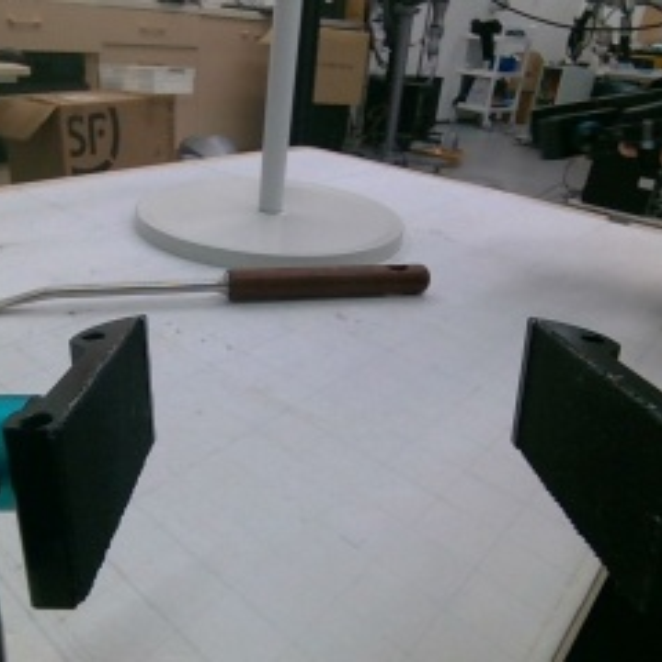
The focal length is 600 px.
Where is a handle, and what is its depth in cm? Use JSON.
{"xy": [365, 279], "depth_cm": 36.0}
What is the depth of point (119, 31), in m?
2.728
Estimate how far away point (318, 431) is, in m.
0.244
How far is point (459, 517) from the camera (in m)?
0.207
